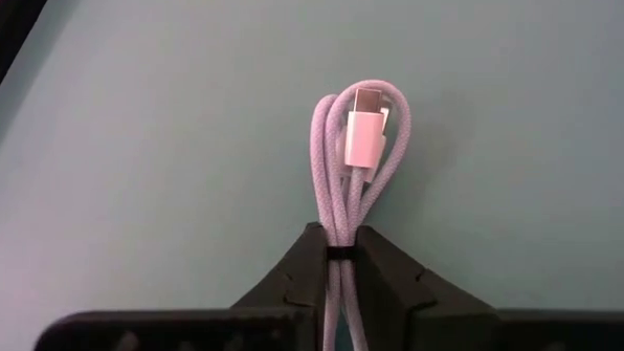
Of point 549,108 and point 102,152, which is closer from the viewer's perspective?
point 549,108

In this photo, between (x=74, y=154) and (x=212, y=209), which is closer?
(x=212, y=209)

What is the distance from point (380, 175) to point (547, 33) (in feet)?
0.264

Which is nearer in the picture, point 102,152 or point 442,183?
point 442,183

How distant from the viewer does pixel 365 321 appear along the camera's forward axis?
91mm

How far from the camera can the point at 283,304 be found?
0.059 metres

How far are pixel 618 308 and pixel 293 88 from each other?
0.131 metres

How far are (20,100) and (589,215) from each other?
10.12 inches

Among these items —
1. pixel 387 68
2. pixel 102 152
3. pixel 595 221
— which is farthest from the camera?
pixel 102 152

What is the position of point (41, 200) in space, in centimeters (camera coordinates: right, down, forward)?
(-12.9, 1.2, 15.8)

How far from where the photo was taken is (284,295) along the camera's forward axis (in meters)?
0.062

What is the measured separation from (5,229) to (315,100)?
0.524 feet

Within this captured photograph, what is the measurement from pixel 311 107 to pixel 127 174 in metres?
0.088

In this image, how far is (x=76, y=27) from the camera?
17.8 centimetres

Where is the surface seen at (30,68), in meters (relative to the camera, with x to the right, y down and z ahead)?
(-0.151, -0.057, 0.179)

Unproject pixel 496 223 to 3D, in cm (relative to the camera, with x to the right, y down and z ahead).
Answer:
(6.2, 1.6, 11.2)

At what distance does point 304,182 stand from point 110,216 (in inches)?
3.49

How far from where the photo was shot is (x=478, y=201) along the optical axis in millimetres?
115

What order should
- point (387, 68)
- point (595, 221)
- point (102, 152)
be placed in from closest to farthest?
point (595, 221) < point (387, 68) < point (102, 152)

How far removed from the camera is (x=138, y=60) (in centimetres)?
16.4

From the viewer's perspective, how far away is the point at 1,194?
0.165m

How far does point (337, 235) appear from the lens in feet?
0.360

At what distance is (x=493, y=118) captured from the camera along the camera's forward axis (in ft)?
0.394
